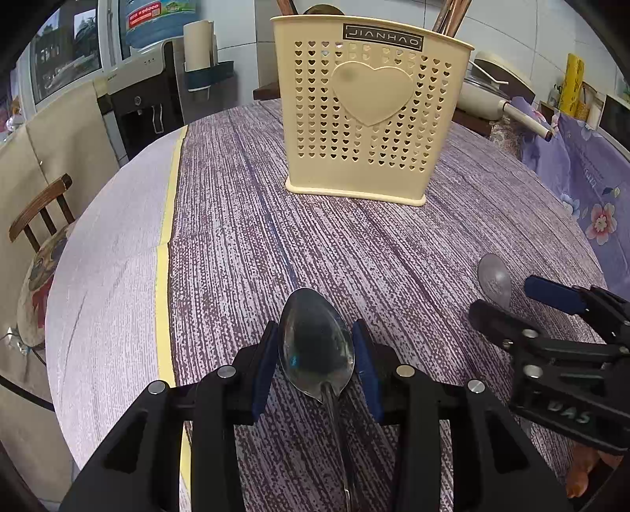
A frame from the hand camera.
depth to the cream perforated utensil holder located at [372, 110] (mm): 144
the round table located at [118, 299] distance from lens (mm): 135
the point at [121, 199] to the round table located at [118, 299] straight line (mm): 163
greater camera distance (the point at [332, 102], the shiny metal spoon located at [315, 349]): point at [332, 102]
the point at [469, 226] observed depth (mm): 191
